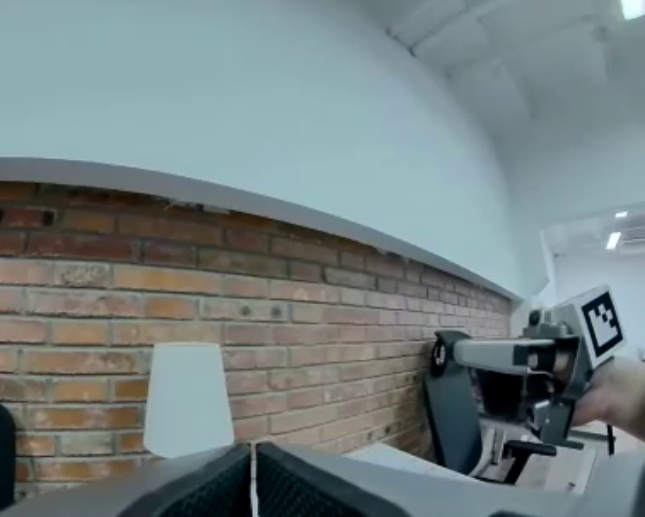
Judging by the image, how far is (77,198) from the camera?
390 mm

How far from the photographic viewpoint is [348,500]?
5.1 cm

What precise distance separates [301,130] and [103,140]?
17.62 inches

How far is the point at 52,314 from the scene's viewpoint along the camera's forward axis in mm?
308

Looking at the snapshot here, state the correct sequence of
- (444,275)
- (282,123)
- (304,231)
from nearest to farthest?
(282,123) < (304,231) < (444,275)

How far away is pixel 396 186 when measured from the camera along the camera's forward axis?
0.881 meters

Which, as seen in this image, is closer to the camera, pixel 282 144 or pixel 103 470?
pixel 103 470

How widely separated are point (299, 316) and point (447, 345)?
629 millimetres

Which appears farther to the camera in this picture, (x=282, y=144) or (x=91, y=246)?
(x=282, y=144)

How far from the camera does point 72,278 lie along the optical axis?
352mm

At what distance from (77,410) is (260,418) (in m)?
0.424

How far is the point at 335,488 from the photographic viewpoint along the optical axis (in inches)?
2.28

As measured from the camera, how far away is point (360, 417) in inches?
30.25

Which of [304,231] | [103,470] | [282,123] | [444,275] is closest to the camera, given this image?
[103,470]

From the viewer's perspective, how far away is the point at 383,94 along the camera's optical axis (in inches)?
40.20

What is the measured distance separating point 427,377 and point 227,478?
98.8 cm

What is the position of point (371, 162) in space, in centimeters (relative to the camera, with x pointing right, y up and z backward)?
(15.2, 28.9, -81.3)

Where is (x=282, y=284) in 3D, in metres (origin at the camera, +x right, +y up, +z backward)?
(-0.103, -0.065, -0.672)

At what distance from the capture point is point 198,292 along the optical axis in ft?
1.707

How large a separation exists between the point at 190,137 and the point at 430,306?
1.124 m

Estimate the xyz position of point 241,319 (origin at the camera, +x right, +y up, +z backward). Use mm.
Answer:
(-187, -142, -574)

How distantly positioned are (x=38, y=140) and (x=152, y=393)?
1.549ft

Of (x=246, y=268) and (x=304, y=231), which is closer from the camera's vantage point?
(x=246, y=268)
